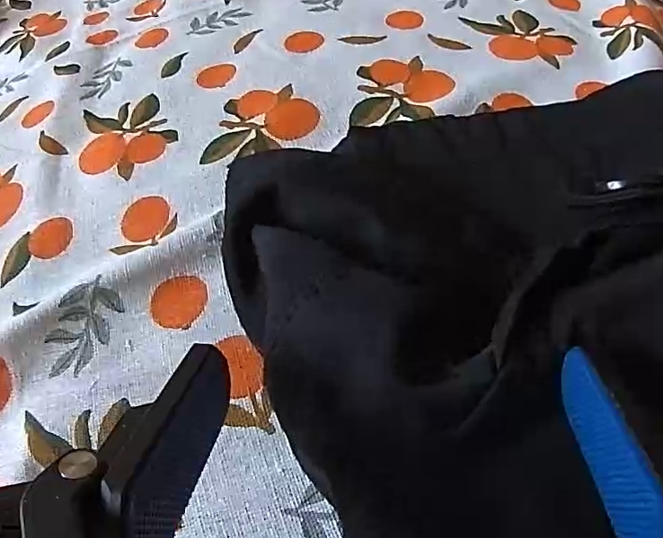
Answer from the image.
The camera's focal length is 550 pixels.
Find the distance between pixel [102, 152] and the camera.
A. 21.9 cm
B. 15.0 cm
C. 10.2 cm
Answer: A
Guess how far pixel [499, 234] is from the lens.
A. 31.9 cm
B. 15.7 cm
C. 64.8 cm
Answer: B
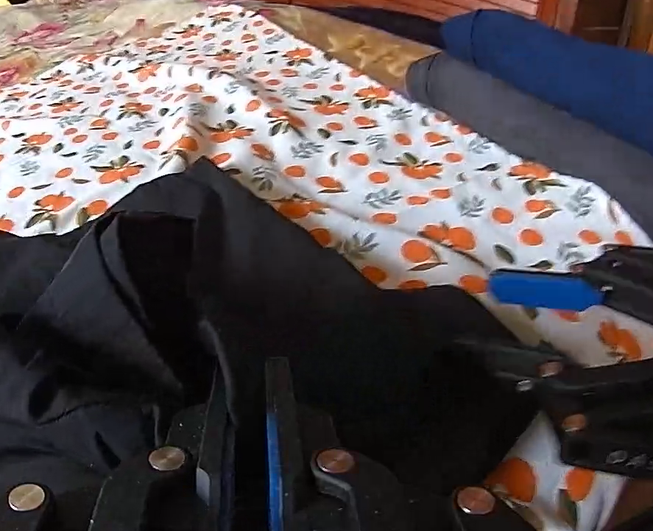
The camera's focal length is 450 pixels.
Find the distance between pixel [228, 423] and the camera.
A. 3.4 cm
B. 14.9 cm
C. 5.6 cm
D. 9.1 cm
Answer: D
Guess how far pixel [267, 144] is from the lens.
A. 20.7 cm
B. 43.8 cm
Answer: B
